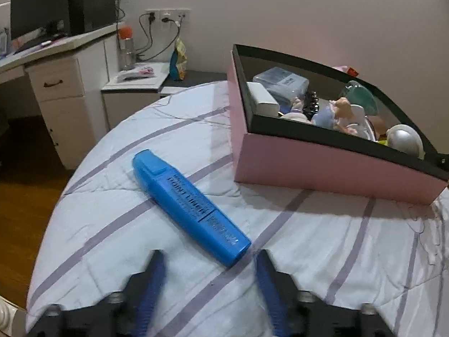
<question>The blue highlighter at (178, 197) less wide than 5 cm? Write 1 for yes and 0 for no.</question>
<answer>1</answer>
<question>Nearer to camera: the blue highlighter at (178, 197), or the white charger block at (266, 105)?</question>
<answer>blue highlighter</answer>
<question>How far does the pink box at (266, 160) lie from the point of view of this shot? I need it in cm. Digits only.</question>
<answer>15.2</answer>
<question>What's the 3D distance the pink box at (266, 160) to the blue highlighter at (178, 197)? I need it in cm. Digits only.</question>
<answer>6.8</answer>
